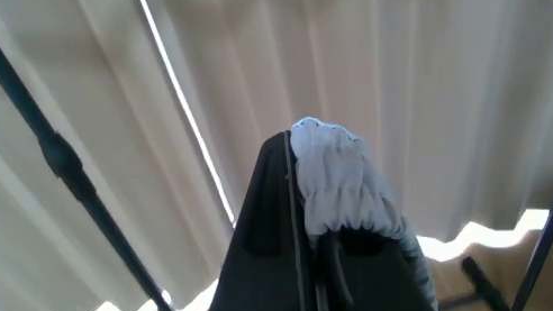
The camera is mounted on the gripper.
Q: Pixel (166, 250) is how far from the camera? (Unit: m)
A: 0.983 meters
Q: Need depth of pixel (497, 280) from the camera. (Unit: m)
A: 0.998 meters
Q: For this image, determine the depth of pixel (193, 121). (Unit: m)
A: 0.755 meters
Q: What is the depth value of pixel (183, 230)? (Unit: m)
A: 0.970 meters
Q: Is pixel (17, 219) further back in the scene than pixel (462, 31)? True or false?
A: true
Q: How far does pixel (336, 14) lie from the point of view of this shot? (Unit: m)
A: 0.665 meters
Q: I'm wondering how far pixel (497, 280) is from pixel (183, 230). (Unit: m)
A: 0.867 meters
